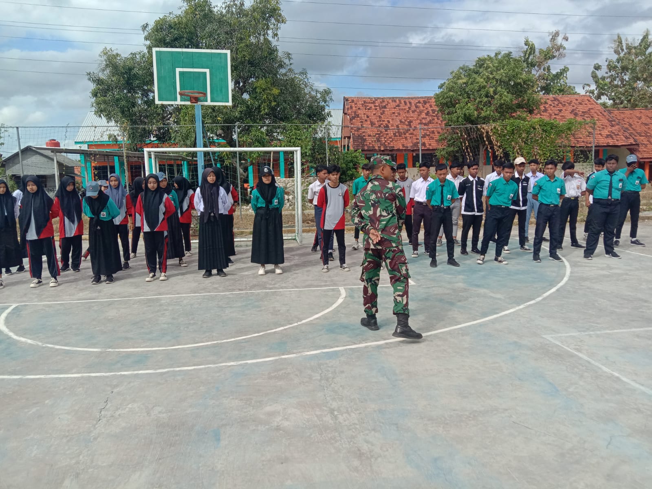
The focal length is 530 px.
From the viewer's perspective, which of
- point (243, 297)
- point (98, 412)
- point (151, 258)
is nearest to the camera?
point (98, 412)

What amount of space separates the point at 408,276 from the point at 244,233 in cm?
988

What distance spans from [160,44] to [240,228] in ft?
34.9

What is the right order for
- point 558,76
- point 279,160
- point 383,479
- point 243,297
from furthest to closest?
point 558,76
point 279,160
point 243,297
point 383,479

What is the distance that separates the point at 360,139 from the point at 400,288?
2095cm

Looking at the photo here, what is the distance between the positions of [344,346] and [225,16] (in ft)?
64.6

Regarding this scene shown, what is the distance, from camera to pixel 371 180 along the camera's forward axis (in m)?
5.98

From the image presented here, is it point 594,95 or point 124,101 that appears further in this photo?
point 594,95

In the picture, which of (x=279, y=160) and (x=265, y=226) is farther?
(x=279, y=160)

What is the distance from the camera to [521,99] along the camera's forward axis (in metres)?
24.2

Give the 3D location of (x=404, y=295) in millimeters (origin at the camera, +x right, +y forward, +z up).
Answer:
(828, 5598, -538)

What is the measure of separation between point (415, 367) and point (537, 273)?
5.03 m

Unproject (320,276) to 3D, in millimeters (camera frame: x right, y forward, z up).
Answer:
(-103, 9180, -557)

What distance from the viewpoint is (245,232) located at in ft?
49.6

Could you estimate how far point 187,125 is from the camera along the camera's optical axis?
1838 cm

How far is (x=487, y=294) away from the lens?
757 centimetres

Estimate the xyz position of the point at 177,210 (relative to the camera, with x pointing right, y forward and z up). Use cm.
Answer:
(-305, 1084, 71)

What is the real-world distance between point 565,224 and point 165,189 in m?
8.40

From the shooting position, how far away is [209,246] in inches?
368

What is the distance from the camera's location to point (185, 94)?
13.1 m

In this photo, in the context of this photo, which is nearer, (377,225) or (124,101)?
(377,225)

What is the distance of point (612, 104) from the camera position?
40719mm

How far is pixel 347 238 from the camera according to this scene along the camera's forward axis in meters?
13.9
